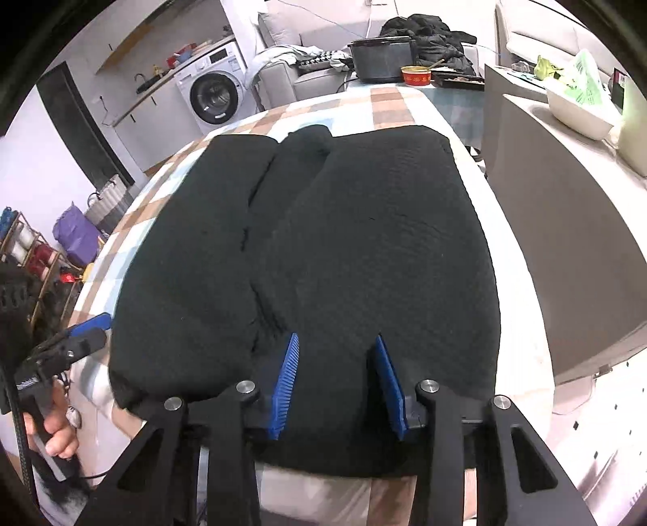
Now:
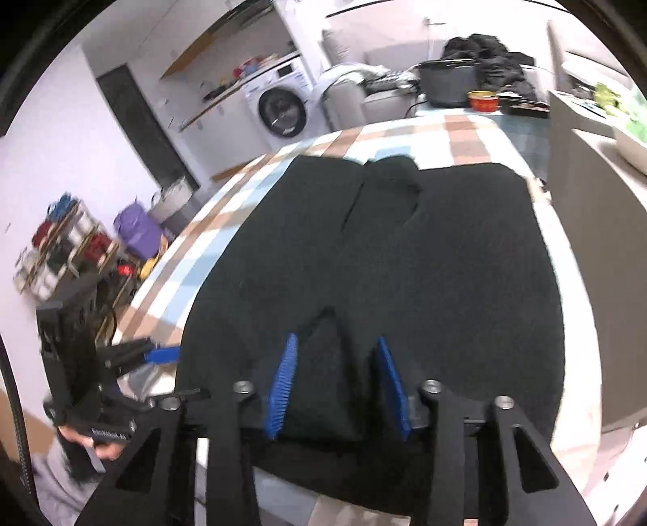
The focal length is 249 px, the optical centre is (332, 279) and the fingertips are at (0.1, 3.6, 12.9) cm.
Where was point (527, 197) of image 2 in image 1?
[449, 155]
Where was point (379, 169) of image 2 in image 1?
[292, 139]
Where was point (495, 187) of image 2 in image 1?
[413, 146]
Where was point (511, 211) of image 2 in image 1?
[430, 169]
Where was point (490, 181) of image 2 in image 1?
[408, 141]
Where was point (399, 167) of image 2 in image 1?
[312, 135]
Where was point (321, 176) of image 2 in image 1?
[236, 152]
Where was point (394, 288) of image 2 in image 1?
[310, 258]
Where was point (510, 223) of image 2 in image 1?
[429, 181]
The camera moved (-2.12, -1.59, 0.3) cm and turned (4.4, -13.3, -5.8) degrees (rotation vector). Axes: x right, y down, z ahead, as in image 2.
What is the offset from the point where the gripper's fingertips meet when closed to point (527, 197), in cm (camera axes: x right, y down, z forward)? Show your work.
Same point in image 1: (449, 155)
Lens distortion: large, but it has little effect on this depth
Corrected for the turn = (449, 155) rotated by (-4.4, 13.3, 5.8) degrees = (537, 178)
Disparity in y = 178 − 197 = -19 px
Pixels from centre = 178 − 279 = -101 px
Depth = (focal length × move down − pixels from centre × move ahead) / disparity = (249 × (-1.59) − (-101) × 0.3) / (-19) = (-395.91 − (-30.3)) / (-19) = -365.61 / (-19) = 19.2 cm
Right of the camera ≈ 20.6 cm
Down from the camera ≈ -8.6 cm
From the fingertips = (right, down, depth) − fingertips = (20.6, -8.6, 19.2) − (0.1, 3.6, 12.9) = (20.5, -12.2, 6.3) cm
Between the fingers? no
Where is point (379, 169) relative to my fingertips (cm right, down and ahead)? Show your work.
Same point in image 1: (292, 139)
Lens distortion: too large to triangulate
Depth ≈ 29.5 cm
Right of the camera ≈ 6.0 cm
Down from the camera ≈ -14.1 cm
From the fingertips = (right, down, depth) − fingertips = (6.0, -14.1, 29.5) − (0.1, 3.6, 12.9) = (5.9, -17.7, 16.6) cm
Between the fingers? no
